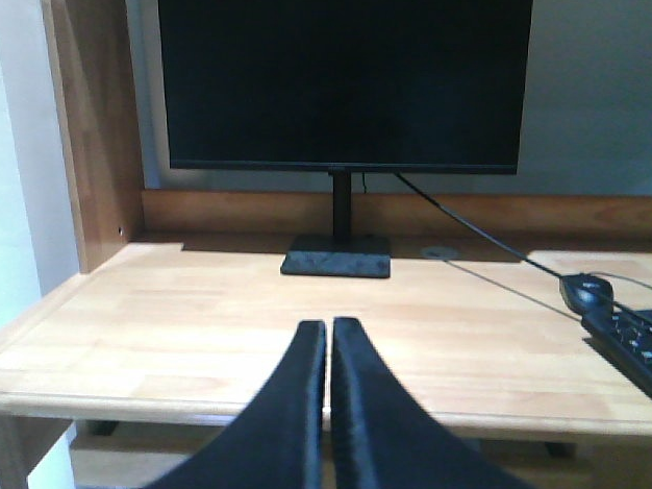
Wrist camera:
The z-distance from the camera to the spot at column 172, row 130 is 0.812 m.
The spot at column 14, row 315 appears at a camera distance of 0.827 m.
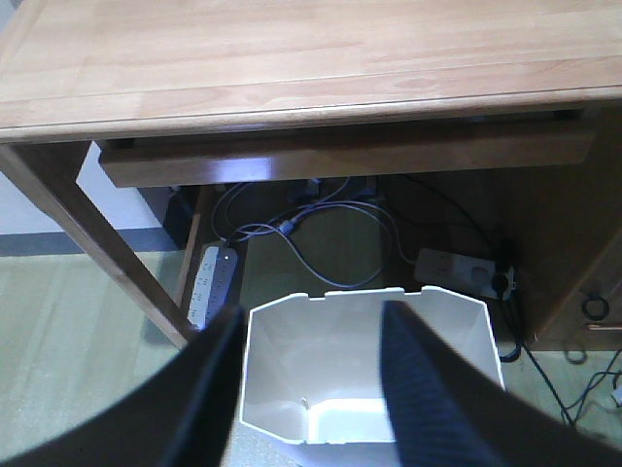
The z-distance from the camera to the spot at column 187, row 45 is 0.514 m.
The spot at column 581, row 42 appears at a camera distance of 0.479 m.
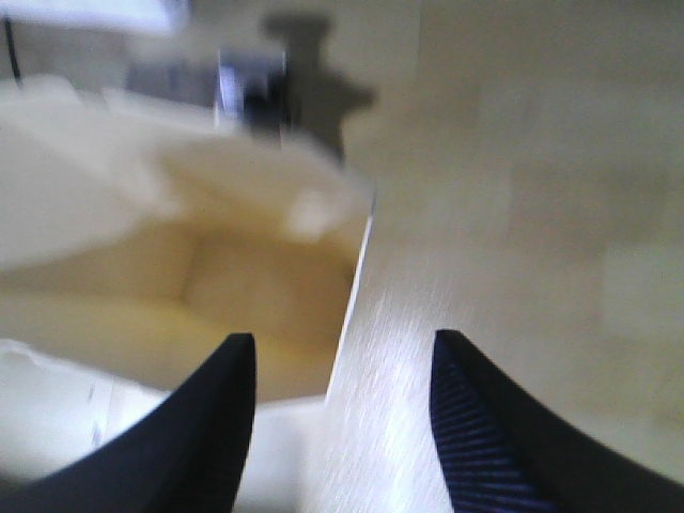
The z-distance from the camera to the spot at column 325, row 426 is 0.828 m.
The spot at column 264, row 95 appears at a camera distance of 0.845 m.
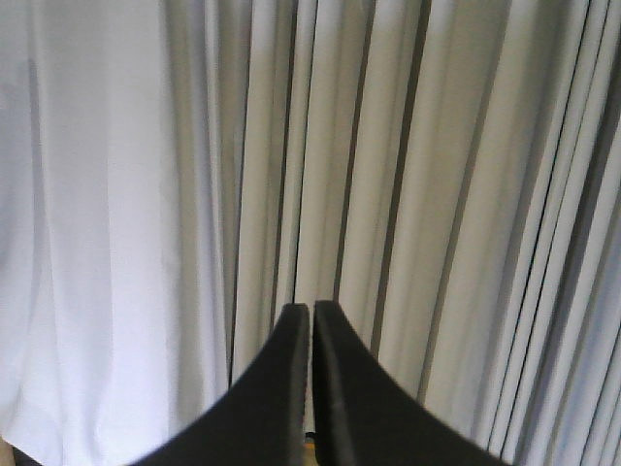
The z-distance from the camera to the spot at column 359, row 125 is 1.011 m.
The spot at column 519, row 314 appears at a camera distance of 1.125 m.
